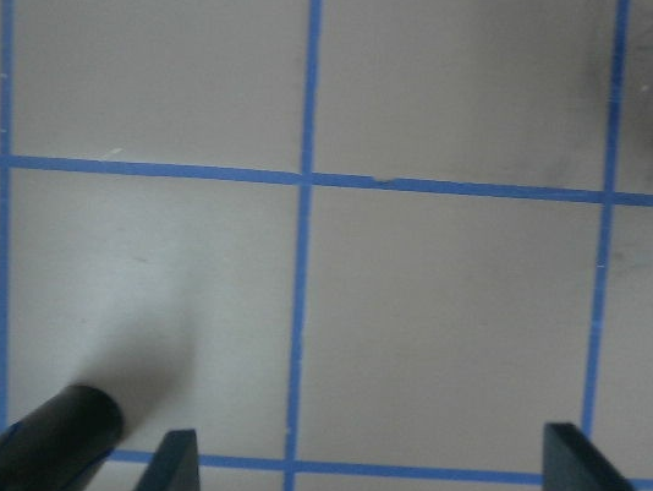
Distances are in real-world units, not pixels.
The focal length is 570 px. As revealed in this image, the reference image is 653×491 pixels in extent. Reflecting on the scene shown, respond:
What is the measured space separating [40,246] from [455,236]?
13.16 inches

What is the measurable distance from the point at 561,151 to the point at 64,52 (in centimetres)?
40.2

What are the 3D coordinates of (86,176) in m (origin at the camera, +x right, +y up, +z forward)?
(-0.192, 0.055, 0.450)

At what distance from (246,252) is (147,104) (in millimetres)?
141

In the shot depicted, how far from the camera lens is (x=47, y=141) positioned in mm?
447

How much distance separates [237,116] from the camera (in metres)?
0.446

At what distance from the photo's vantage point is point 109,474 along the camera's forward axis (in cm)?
47.9

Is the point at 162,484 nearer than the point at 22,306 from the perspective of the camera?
Yes

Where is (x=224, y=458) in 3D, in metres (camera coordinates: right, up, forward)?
(-0.085, -0.177, 0.476)

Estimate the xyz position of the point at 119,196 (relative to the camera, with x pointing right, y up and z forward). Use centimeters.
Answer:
(-16.6, 3.9, 45.2)

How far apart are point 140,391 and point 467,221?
302mm

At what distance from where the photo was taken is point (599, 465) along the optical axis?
0.122 meters

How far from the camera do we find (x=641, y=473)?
1.572 ft

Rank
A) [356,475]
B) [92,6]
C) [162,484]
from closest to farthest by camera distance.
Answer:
1. [162,484]
2. [92,6]
3. [356,475]

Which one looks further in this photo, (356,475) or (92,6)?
(356,475)

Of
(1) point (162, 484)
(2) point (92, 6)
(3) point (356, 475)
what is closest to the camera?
(1) point (162, 484)

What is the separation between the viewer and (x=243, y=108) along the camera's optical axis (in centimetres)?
44.5

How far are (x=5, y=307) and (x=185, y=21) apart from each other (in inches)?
10.73

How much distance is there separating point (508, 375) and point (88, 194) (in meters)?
0.371

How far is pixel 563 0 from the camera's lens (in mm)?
437

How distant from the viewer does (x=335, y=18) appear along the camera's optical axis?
43.8cm

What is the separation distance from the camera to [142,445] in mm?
475

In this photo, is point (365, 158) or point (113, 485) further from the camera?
point (113, 485)
